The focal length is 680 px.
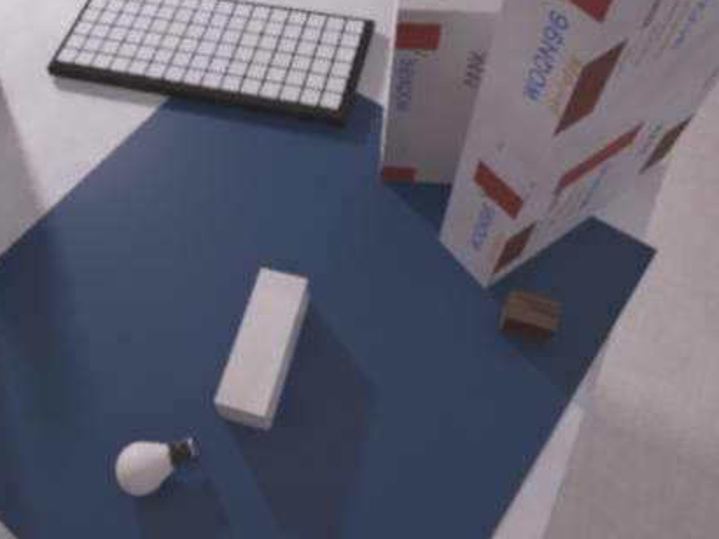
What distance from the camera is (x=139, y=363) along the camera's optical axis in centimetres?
50.9

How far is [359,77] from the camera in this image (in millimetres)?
635

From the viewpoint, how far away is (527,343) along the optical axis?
52.9 centimetres

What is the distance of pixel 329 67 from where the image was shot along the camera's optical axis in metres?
0.629

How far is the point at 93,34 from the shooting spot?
0.638m

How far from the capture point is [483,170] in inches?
17.75

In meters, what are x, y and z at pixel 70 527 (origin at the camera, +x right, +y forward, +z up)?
(-0.196, 0.456, -0.174)

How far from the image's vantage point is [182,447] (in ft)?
1.511

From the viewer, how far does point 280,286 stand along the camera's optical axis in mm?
500

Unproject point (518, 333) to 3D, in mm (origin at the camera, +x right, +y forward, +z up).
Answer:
(114, 524, -45)

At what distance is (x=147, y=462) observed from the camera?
0.447 metres
